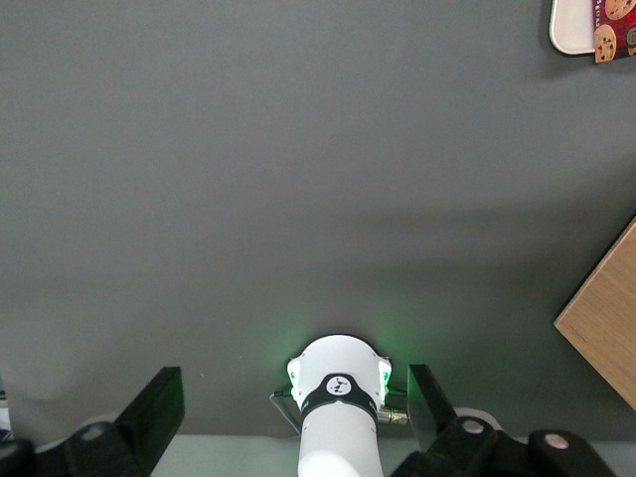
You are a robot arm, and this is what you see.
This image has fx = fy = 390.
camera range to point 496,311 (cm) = 65.6
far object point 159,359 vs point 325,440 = point 159,359
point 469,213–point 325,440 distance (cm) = 38.6
